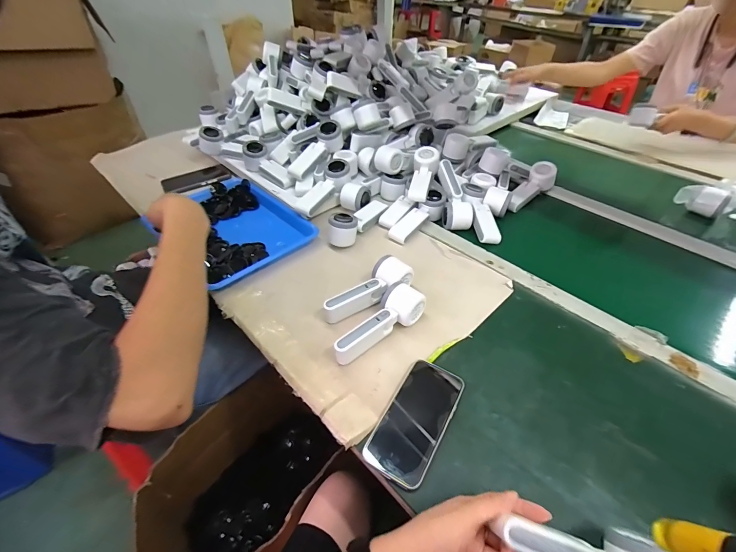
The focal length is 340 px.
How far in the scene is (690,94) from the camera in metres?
1.15

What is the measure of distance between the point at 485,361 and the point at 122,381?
456mm

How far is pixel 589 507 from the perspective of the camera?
0.37m

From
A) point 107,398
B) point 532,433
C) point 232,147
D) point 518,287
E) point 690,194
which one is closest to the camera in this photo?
point 107,398

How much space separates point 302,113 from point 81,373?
2.593ft

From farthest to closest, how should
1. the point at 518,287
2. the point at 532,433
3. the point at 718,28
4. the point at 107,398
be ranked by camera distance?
the point at 718,28 > the point at 518,287 > the point at 532,433 > the point at 107,398

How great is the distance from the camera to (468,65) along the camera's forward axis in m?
1.44

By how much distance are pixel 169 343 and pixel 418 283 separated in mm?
398

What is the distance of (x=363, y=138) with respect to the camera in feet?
2.85

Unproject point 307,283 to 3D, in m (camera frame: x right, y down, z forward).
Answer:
(-0.108, 0.013, 0.609)

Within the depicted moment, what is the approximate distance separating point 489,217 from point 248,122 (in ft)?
2.43

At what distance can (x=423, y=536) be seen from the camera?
0.972ft

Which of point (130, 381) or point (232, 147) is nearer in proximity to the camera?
point (130, 381)

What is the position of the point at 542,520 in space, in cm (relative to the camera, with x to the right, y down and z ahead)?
(16.6, 23.4, 32.0)

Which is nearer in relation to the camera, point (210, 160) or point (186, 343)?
point (186, 343)

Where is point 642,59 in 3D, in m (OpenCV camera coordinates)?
(0.953, -0.752, 1.219)

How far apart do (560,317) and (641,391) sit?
146 mm

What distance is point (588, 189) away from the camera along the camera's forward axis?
1016 mm

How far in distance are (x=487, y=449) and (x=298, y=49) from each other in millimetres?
1178

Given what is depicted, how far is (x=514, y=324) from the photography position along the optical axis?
0.56m

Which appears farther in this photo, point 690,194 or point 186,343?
point 690,194

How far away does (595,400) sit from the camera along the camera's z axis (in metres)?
0.48

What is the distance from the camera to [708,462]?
40.2 cm
